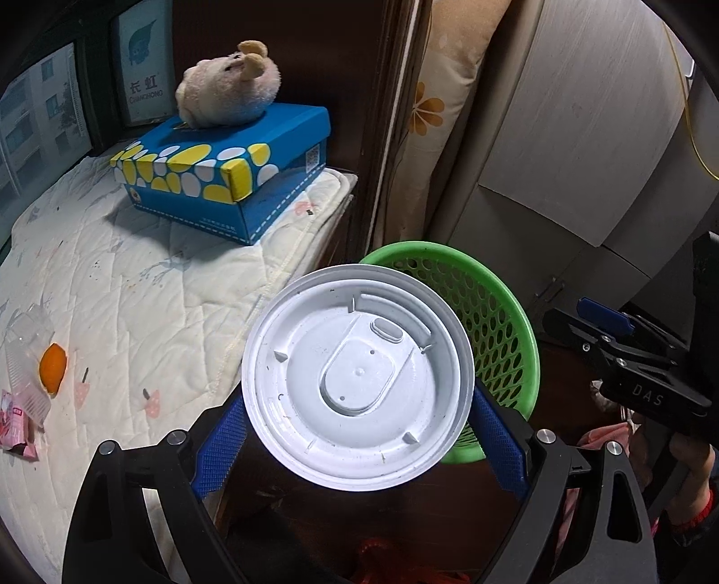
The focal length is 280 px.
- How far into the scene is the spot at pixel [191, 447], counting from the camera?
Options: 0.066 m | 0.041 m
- 0.066 m
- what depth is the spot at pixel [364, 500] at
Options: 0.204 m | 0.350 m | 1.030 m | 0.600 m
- 0.600 m
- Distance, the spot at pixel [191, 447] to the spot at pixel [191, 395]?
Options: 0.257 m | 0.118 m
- 0.118 m
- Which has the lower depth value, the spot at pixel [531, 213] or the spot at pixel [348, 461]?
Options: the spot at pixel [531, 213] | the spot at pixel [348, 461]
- the spot at pixel [348, 461]
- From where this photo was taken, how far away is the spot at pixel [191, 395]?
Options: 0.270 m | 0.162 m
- 0.162 m
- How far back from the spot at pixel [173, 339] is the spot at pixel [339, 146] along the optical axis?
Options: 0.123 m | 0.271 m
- 0.123 m
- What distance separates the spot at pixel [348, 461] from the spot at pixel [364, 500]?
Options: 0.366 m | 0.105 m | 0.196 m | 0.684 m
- 0.684 m
